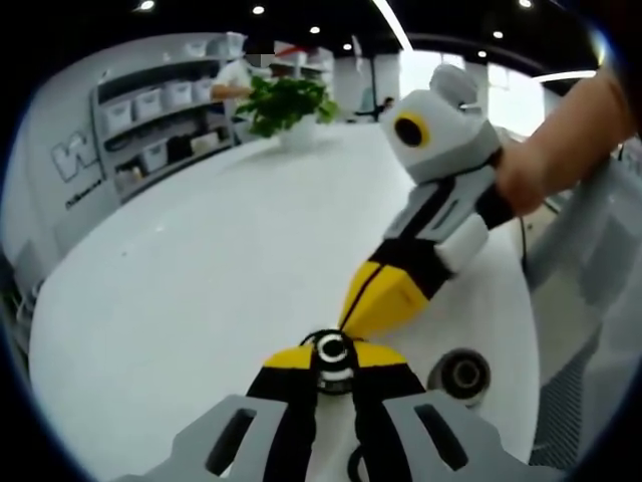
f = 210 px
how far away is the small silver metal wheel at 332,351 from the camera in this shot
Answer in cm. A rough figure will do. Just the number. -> 12
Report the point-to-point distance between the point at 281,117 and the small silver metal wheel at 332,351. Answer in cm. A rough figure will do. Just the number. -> 69
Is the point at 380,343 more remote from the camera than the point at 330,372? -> yes
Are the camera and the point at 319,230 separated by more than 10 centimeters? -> yes
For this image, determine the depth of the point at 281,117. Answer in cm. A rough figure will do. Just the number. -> 59
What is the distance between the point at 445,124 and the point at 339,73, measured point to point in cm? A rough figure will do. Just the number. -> 498
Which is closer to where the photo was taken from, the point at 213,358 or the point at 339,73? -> point at 213,358
